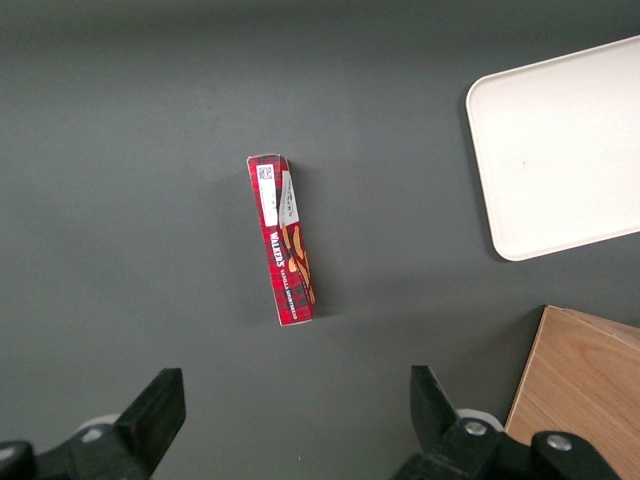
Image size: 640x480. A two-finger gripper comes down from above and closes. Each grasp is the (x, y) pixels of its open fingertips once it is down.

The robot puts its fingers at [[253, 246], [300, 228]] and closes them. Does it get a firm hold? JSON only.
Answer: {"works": true}

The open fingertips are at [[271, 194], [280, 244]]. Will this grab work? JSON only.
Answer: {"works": false, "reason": "too_narrow"}

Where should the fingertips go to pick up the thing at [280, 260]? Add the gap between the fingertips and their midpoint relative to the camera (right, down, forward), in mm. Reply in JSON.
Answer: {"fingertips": [[250, 242], [307, 237]], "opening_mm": 73, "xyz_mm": [-56, -7, 496]}

